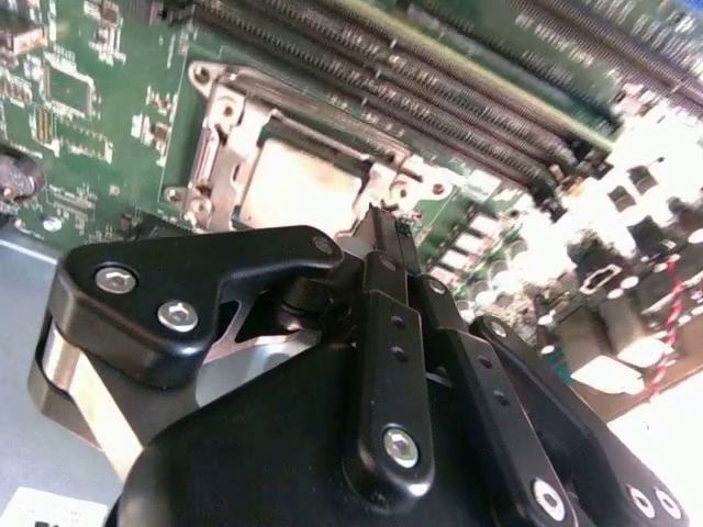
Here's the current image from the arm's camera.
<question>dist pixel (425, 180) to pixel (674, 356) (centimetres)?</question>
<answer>12.3 cm.</answer>
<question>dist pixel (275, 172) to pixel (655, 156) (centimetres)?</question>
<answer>13.5 cm.</answer>
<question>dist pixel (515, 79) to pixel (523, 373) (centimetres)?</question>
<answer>7.6 cm.</answer>
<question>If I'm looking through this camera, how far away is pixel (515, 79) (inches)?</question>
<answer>4.5 in.</answer>
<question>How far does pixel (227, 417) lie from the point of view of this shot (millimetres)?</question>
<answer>62 mm.</answer>
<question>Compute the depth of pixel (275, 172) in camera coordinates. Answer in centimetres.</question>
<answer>16.3 cm.</answer>
